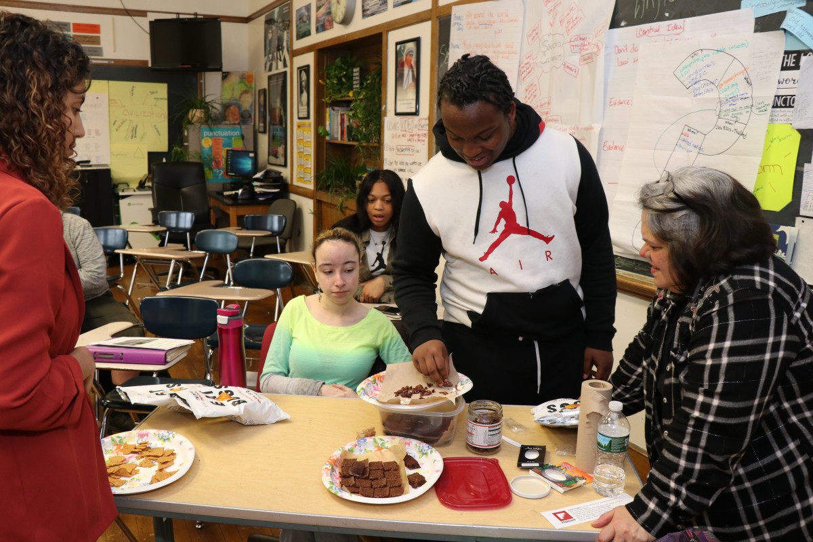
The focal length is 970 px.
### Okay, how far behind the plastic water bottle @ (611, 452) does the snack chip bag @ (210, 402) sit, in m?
0.31

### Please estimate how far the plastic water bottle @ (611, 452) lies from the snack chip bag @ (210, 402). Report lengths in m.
0.92

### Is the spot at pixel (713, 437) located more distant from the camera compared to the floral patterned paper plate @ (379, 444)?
nope

